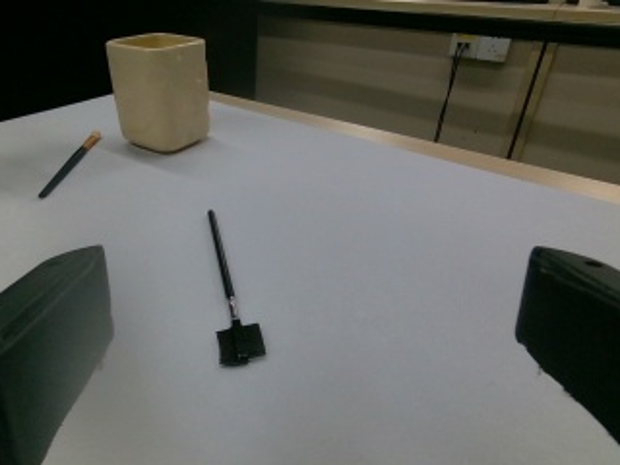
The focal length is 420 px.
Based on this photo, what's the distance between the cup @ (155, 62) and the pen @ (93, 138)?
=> 143 millimeters
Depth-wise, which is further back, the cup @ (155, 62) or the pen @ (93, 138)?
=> The pen
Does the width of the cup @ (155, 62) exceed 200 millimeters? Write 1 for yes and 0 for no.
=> 0
